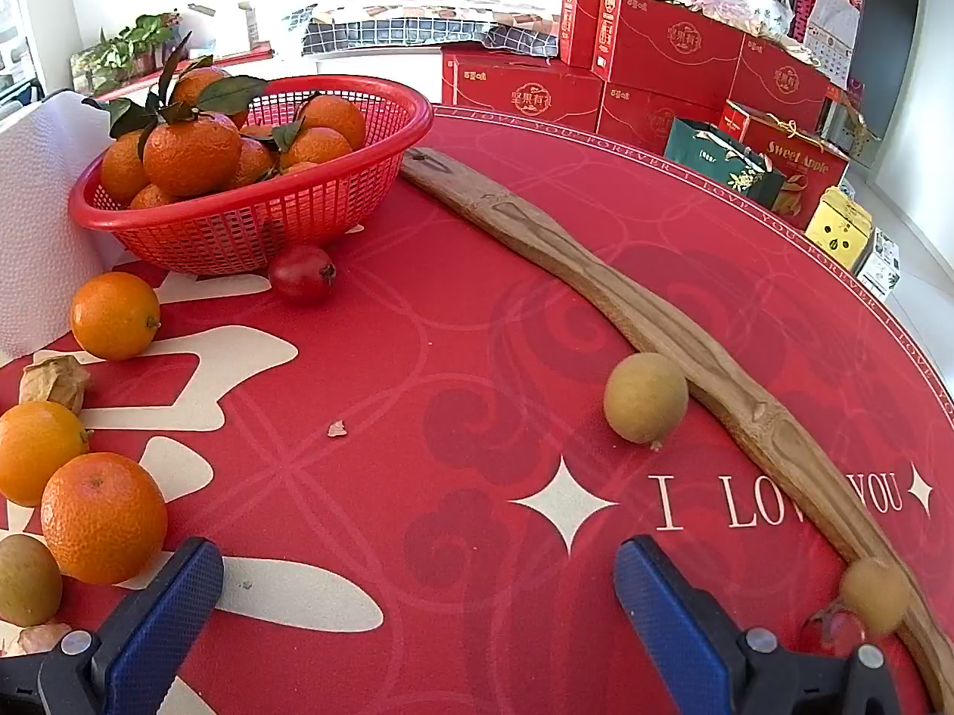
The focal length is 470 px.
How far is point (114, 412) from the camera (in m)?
0.141
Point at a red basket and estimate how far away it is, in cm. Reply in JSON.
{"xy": [224, 233], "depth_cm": 14.6}
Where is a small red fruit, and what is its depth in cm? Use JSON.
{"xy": [299, 274], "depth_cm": 15.7}
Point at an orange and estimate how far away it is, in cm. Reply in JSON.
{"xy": [102, 506], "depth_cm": 9.1}
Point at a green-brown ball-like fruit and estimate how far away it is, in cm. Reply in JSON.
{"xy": [644, 390], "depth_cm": 12.0}
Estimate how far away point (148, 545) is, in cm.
10.0
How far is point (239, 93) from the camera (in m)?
0.159
